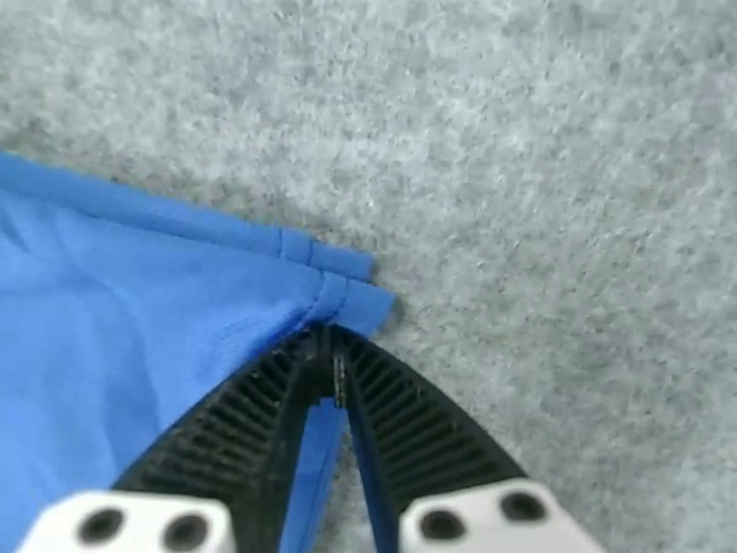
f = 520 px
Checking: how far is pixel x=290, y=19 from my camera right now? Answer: I'd say 111 mm.
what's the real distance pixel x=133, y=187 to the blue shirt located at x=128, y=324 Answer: Roughly 32 mm.
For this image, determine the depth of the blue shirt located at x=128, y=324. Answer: It's roughly 124 mm from the lens.
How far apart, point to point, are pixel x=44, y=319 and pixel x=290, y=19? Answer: Looks like 89 mm.
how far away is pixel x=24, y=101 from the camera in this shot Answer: Estimated at 116 mm.
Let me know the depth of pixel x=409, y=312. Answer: 132 mm, roughly.
